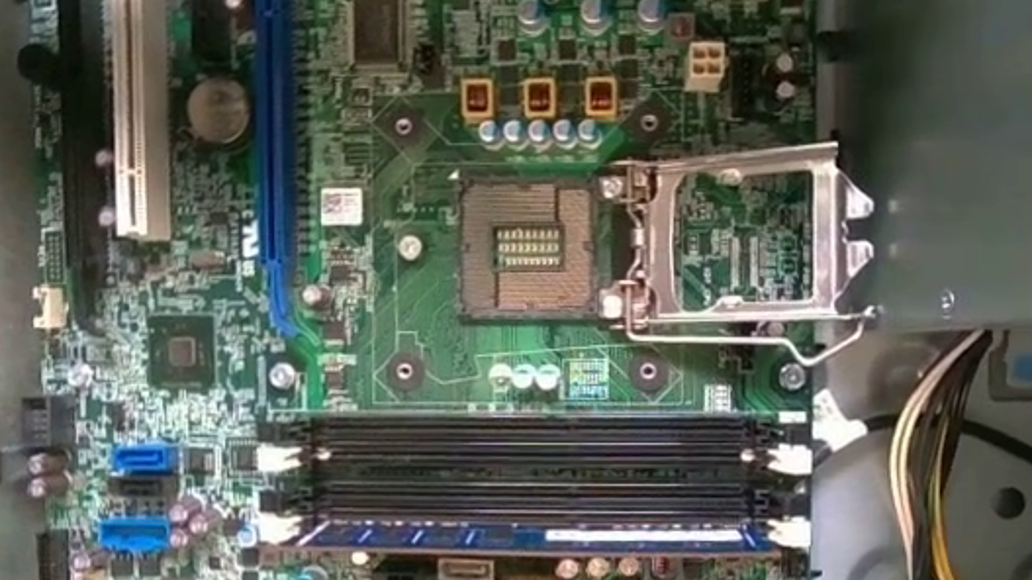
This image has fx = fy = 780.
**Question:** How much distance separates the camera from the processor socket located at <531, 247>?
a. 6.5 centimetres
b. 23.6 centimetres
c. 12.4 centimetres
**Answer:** b

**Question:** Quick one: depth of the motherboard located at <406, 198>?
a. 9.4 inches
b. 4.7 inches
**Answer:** a

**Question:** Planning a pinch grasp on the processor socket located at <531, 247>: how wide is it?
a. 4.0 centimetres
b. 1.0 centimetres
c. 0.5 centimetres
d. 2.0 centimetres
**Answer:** a

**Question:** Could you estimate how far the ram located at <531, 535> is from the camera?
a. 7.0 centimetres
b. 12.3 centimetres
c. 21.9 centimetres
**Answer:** c

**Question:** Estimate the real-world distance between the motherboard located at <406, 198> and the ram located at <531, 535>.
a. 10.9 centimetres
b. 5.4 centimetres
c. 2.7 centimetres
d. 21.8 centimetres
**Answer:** a

